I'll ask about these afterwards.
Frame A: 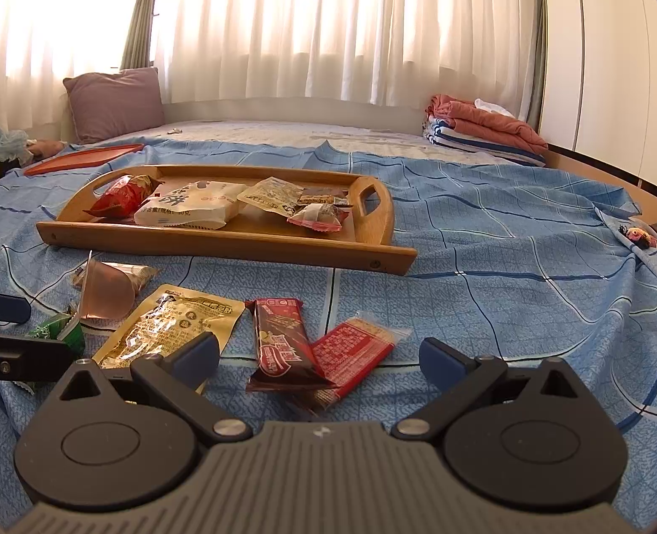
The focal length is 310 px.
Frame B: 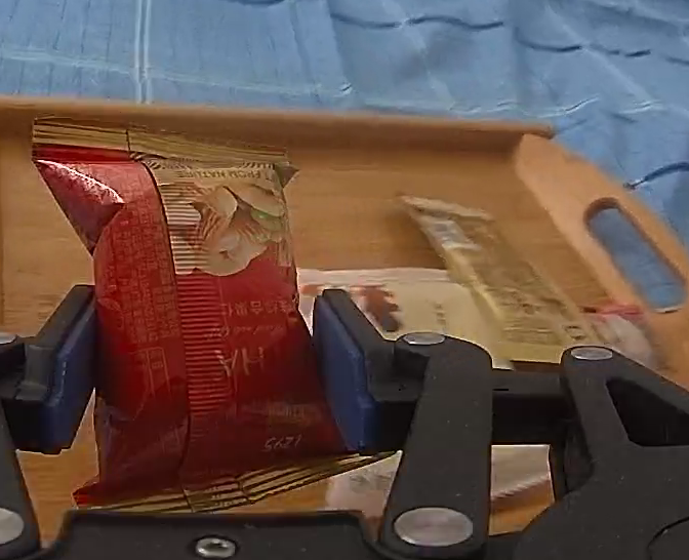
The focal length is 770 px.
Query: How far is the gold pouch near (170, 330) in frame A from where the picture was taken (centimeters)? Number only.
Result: 16.1
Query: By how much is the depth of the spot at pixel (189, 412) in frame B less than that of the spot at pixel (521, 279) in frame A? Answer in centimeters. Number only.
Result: 11.9
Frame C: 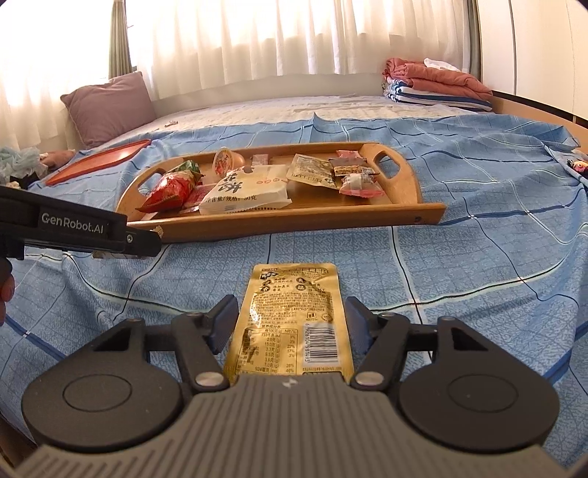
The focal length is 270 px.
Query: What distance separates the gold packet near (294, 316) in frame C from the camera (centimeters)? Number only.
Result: 14.9
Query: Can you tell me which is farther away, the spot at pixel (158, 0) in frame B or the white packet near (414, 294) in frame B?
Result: spot at pixel (158, 0) in frame B
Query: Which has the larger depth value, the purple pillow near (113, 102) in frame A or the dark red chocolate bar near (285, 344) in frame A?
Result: purple pillow
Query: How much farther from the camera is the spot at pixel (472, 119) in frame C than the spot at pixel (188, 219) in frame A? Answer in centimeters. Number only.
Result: 44.7
